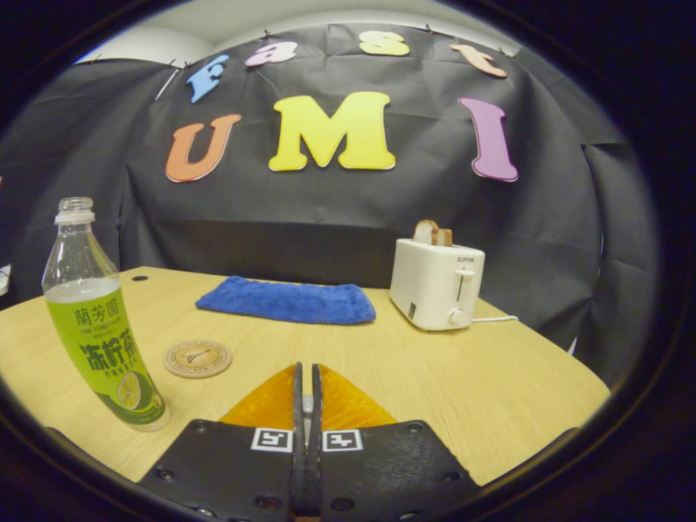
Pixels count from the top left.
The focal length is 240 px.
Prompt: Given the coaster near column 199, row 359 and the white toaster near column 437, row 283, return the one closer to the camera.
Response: I'd say the coaster.

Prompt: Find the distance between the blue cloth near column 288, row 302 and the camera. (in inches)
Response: 17 in, roughly.

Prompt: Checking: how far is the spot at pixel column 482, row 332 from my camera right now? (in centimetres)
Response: The depth is 37 cm.

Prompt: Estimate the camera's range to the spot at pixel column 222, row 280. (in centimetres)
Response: Around 57 cm.

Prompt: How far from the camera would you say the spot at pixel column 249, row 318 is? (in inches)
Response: About 15 in.

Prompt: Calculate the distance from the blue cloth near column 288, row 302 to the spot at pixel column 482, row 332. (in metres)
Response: The distance is about 0.39 m.

